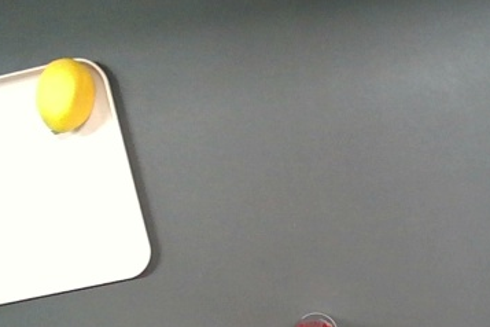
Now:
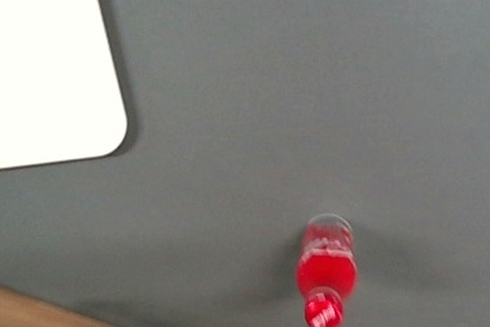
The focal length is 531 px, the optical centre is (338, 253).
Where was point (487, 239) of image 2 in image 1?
[453, 325]
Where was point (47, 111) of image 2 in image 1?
[90, 247]
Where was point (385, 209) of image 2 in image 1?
[361, 305]
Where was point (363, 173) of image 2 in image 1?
[340, 277]
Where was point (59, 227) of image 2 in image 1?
out of view
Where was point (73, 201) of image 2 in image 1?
[109, 316]
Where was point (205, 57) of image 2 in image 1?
[208, 197]
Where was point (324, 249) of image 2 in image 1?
out of view
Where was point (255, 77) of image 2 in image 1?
[248, 209]
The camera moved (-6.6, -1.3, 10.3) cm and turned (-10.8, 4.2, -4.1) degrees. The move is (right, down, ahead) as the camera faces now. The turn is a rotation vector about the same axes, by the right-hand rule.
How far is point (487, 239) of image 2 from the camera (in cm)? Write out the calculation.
Same point in image 1: (453, 325)
Lens distortion: small
Without the rotation = (453, 325) rotated by (10.8, -4.2, 4.1) degrees = (410, 231)
Shift in x = 410 − 487 = -77 px
Pixels from centre = 410 − 338 = 72 px
Depth = (focal length × move right − pixels from centre × move ahead) / shift = (531 × (-6.6) − 72 × 10.3) / (-77) = (-3504.6 − 741.6) / (-77) = -4246.2 / (-77) = 55.1 cm
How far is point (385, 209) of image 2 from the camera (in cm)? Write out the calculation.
Same point in image 1: (361, 305)
Lens distortion: small
Without the rotation = (361, 305) rotated by (10.8, -4.2, 4.1) degrees = (322, 205)
Shift in x = 322 − 385 = -63 px
Pixels from centre = 322 − 338 = -16 px
Depth = (focal length × move right − pixels from centre × move ahead) / shift = (531 × (-6.6) − (-16) × 10.3) / (-63) = (-3504.6 − (-164.8)) / (-63) = -3339.8 / (-63) = 53.0 cm
